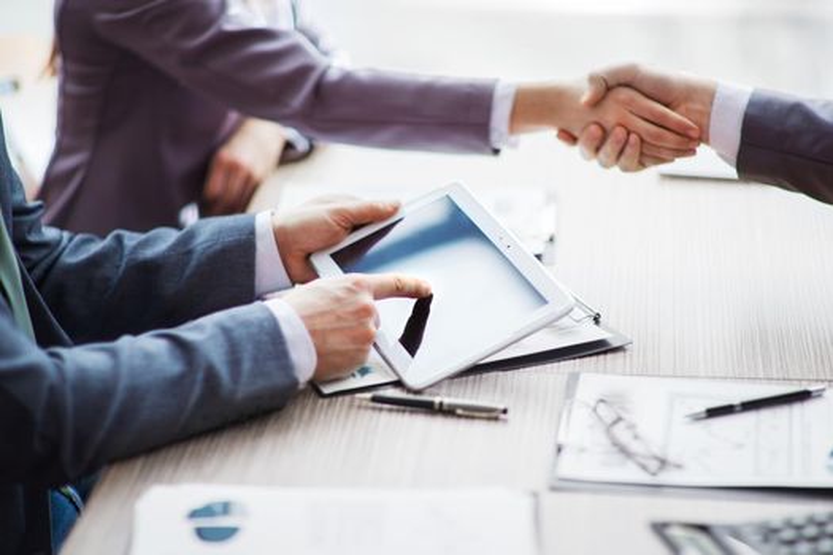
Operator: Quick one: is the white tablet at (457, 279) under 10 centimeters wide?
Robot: no
